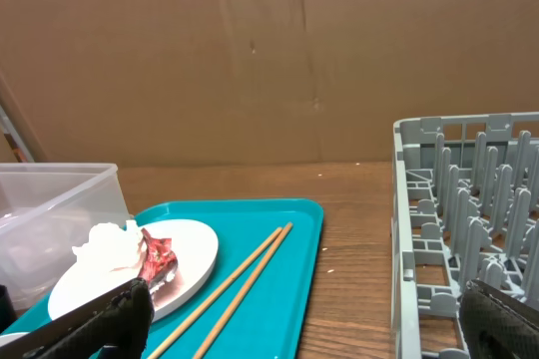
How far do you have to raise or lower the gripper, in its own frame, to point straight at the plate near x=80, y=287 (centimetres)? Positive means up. -20.3
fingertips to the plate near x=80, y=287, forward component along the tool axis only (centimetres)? 21.6
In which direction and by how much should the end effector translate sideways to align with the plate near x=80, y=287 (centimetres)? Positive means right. -26.5
